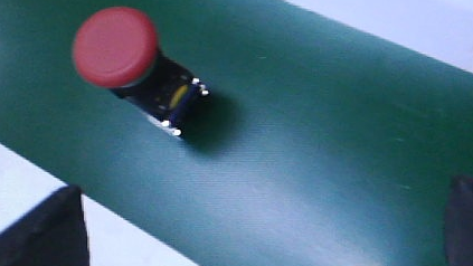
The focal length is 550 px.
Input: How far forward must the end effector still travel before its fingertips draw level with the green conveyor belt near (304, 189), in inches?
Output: 5.3 inches
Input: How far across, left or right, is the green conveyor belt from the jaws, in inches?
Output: 0.7 inches to the right
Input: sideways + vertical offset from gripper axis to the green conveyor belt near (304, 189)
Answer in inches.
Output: 0.7 inches to the right and 3.0 inches down
